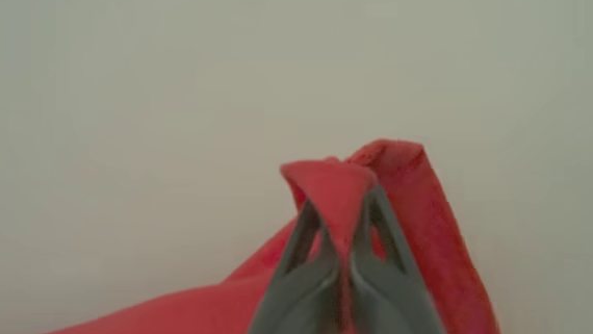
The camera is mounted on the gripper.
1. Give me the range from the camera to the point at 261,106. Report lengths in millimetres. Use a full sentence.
From the lens, the point at 261,106 is about 198 millimetres away.
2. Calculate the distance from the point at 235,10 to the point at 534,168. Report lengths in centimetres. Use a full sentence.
Taking depth into account, the point at 235,10 and the point at 534,168 are 12.8 centimetres apart.
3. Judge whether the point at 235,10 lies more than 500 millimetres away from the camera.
No.
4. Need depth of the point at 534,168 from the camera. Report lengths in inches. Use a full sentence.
The point at 534,168 has a depth from the camera of 7.5 inches.
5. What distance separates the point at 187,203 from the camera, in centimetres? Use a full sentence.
The distance from the camera to the point at 187,203 is 21.7 centimetres.
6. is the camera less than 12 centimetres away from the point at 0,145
No.
